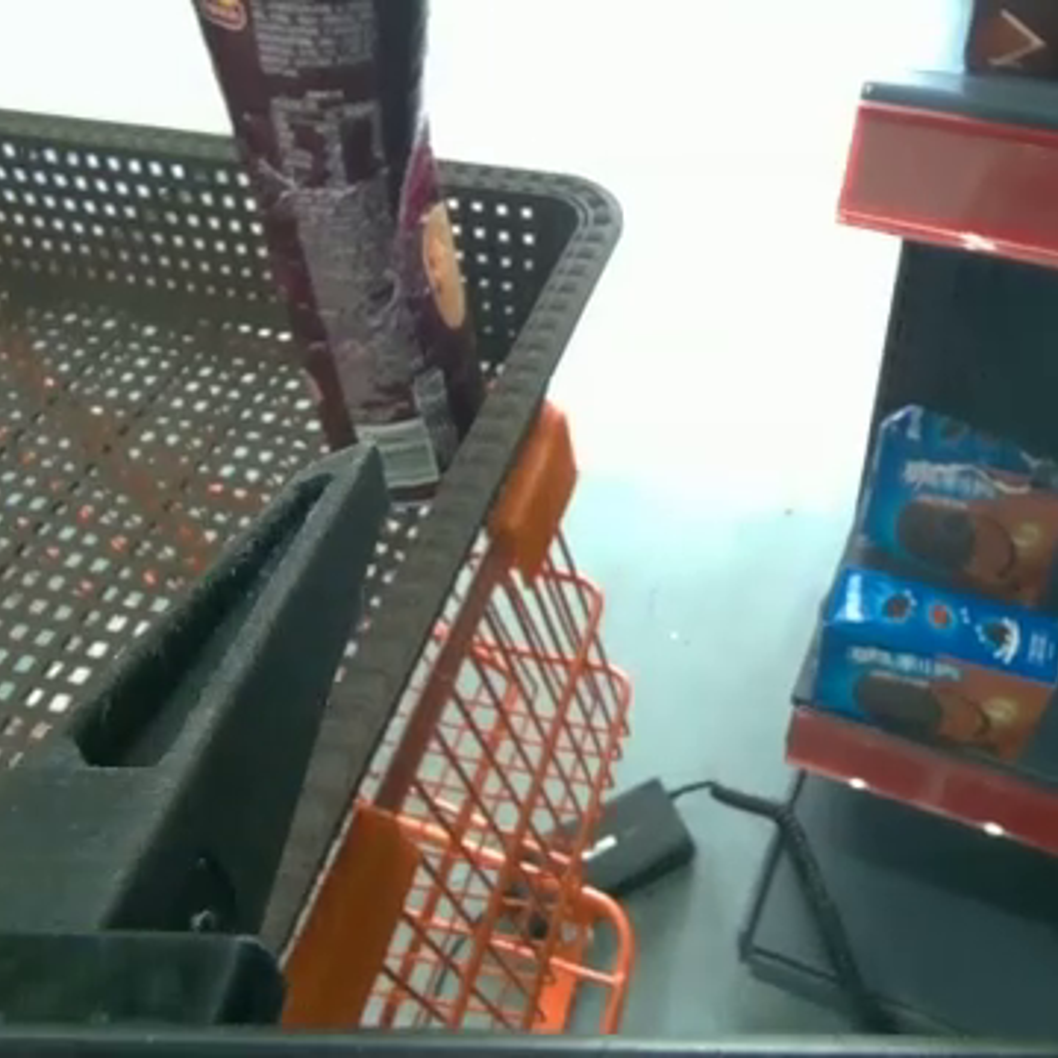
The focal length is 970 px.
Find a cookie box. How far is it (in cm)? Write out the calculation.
Pixel: (938, 659)
Endpoints: (821, 635), (1051, 695)
Span in the image = √((1051 - 821)² + (695 - 635)²) = 238 px
Physical span ≈ 13.0 cm
Distance = focal length · physical span / span in the image = 970 · 13.0 / 238 = 53.0 cm
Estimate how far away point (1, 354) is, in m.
0.429
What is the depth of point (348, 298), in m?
0.284
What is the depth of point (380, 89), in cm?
24.6
